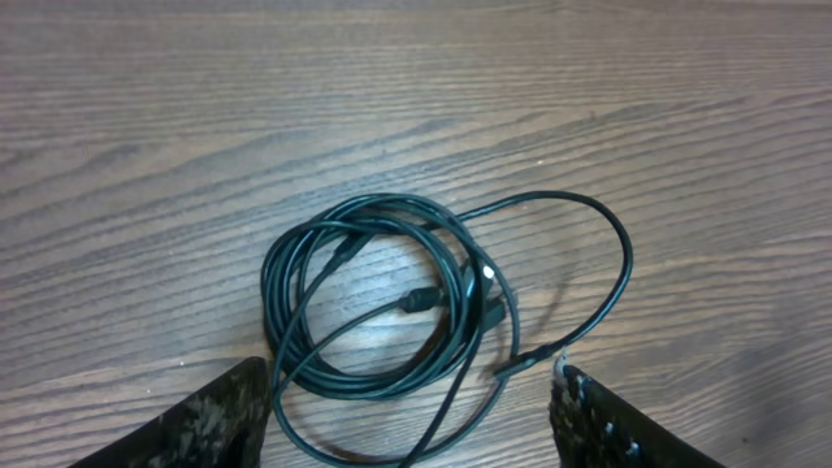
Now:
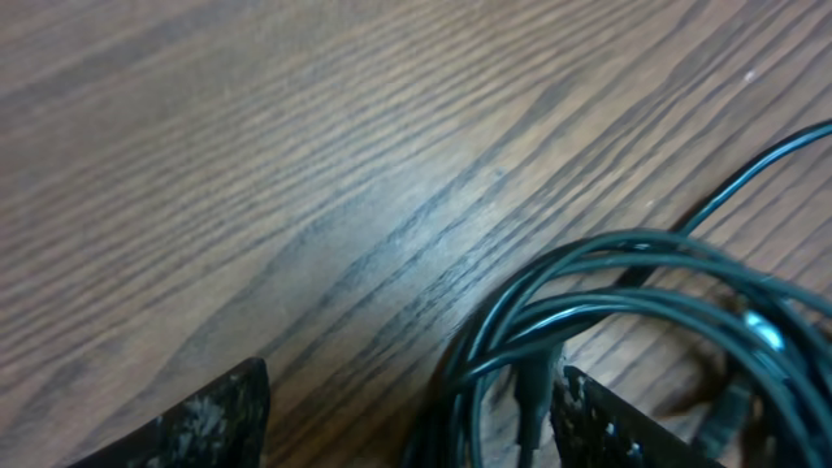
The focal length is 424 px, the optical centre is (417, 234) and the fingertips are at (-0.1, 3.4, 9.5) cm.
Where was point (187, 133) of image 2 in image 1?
[236, 61]
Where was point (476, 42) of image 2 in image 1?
[406, 82]
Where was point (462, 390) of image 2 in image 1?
[314, 229]
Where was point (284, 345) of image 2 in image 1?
[239, 182]
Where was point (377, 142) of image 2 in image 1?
[330, 108]
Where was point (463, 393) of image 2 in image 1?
[314, 230]
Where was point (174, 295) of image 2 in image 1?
[195, 136]
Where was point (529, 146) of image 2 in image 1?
[406, 145]
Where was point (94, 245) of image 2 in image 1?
[164, 94]
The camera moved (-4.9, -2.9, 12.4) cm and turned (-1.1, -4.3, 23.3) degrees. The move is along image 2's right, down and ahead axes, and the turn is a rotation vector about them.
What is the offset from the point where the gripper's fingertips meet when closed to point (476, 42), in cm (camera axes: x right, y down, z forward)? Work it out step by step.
Same point in image 1: (406, 82)
Lens distortion: small
Without the rotation = (406, 82) rotated by (1.1, 4.3, -23.3) degrees = (376, 84)
Parallax in x = 376 - 476 = -100 px
Pixels from centre = 376 - 417 = -41 px
Depth = (focal length * move right - pixels from centre * move ahead) / parallax = (424 * (-4.9) - (-41) * 12.4) / (-100) = (-2077.6 - (-508.4)) / (-100) = -1569.2 / (-100) = 15.7 cm
Right of the camera = (x - centre x) * depth / focal length = (476 - 417) * 15.7 / 424 = 2.2 cm
Down from the camera = (y - centre y) * depth / focal length = (42 - 234) * 15.7 / 424 = -7.1 cm
Offset = (right, down, depth) - fingertips = (2.2, -7.1, 15.7) - (-0.1, 3.4, 9.5) = (2.3, -10.5, 6.2) cm
If I closed now, would that point be between the fingertips? no
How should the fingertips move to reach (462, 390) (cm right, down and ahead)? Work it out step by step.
Same point in image 1: (314, 229)
Lens distortion: small
Without the rotation = (314, 229) rotated by (1.1, 4.3, -23.3) degrees = (351, 255)
Parallax in y = 255 - 390 = -135 px
Pixels from centre = 255 - 234 = 21 px
Depth = (focal length * move down - pixels from centre * move ahead) / parallax = (424 * (-2.9) - 21 * 12.4) / (-135) = (-1229.6 - 260.4) / (-135) = -1490 / (-135) = 11.0 cm
Right of the camera = (x - centre x) * depth / focal length = (462 - 417) * 11.0 / 424 = 1.2 cm
Down from the camera = (y - centre y) * depth / focal length = (390 - 234) * 11.0 / 424 = 4.0 cm
Offset = (right, down, depth) - fingertips = (1.2, 4.0, 11.0) - (-0.1, 3.4, 9.5) = (1.3, 0.6, 1.5) cm
If I closed now, would that point be between the fingertips? maybe
